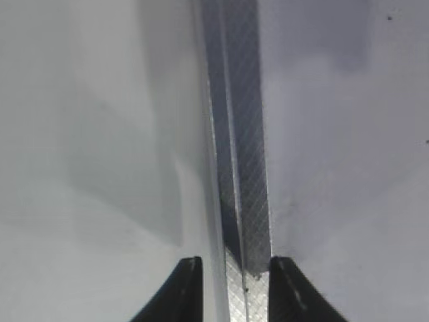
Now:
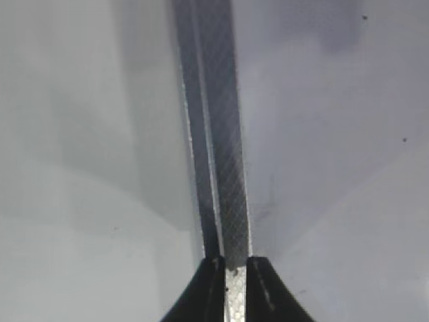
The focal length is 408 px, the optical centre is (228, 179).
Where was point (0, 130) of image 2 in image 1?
[16, 131]
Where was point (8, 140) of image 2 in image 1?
[24, 141]
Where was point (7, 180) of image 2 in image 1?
[22, 181]
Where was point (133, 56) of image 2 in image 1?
[149, 60]
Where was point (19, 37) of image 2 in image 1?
[38, 40]
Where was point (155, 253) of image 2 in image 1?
[167, 257]
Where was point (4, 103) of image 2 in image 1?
[21, 105]
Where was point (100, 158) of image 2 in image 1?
[114, 161]
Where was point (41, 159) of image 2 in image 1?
[56, 161]
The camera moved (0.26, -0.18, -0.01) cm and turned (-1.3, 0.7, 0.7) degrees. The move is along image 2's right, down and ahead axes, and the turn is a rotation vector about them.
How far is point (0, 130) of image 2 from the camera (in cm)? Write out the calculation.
Same point in image 1: (16, 131)
Lens distortion: small
With the camera's turn undone = (16, 131) rotated by (1.3, -0.7, -0.7) degrees = (8, 124)
Parallax in x = 8 - 0 = 8 px, too small to triangulate
Depth ≈ 12.7 cm
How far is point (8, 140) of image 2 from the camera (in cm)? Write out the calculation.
Same point in image 1: (24, 141)
Lens distortion: small
With the camera's turn undone = (24, 141) rotated by (1.3, -0.7, -0.7) degrees = (17, 134)
Parallax in x = 17 - 8 = 9 px, too small to triangulate
Depth ≈ 12.8 cm
